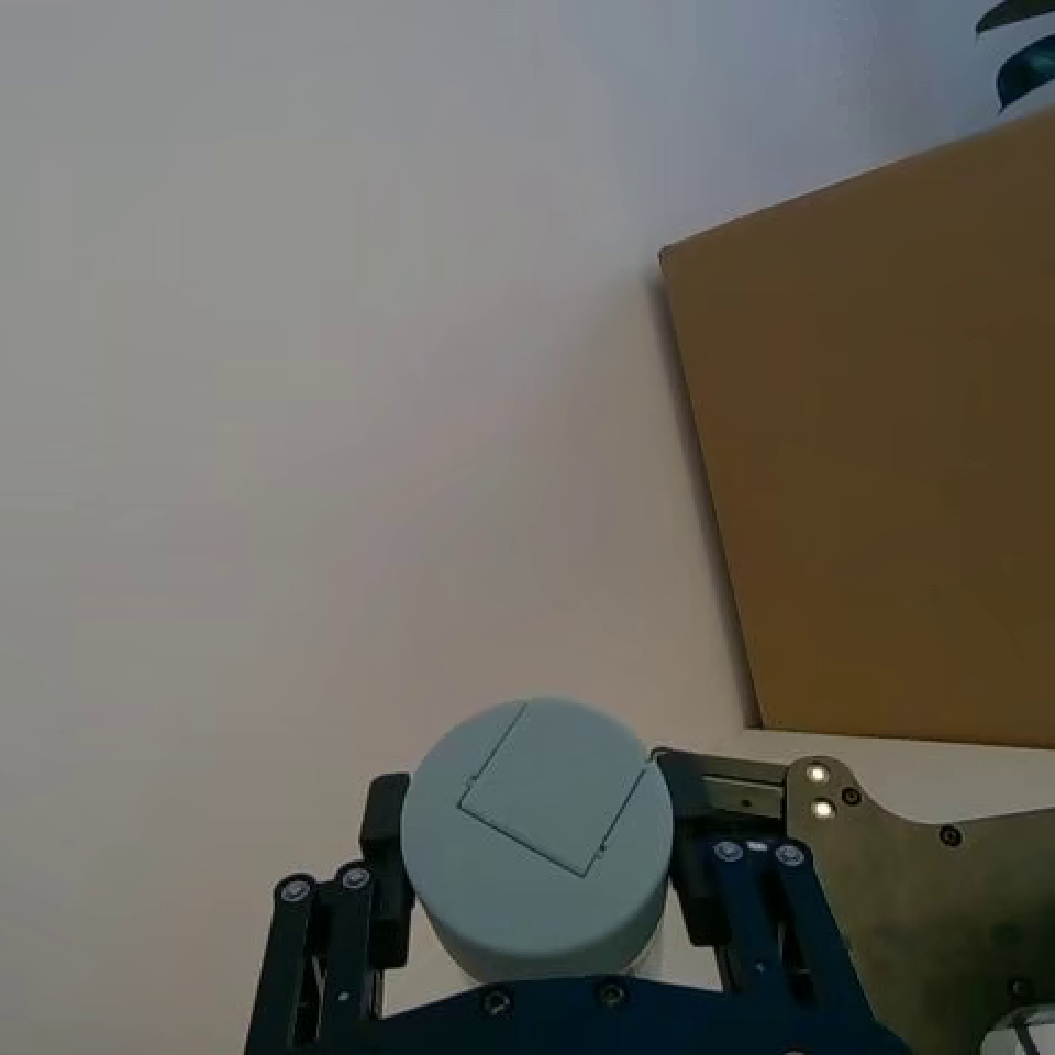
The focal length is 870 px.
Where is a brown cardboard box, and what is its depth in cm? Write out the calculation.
Pixel: (939, 350)
Edge pixels: (930, 154), (930, 737)
Apparent size = 737 - 154 = 583 px
Physical size ≈ 52.6 cm
Depth = focal length · physical size / apparent size = 870 · 52.6 / 583 = 78.5 cm
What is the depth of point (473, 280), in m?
0.70
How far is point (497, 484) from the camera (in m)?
0.70
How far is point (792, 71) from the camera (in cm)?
123.8
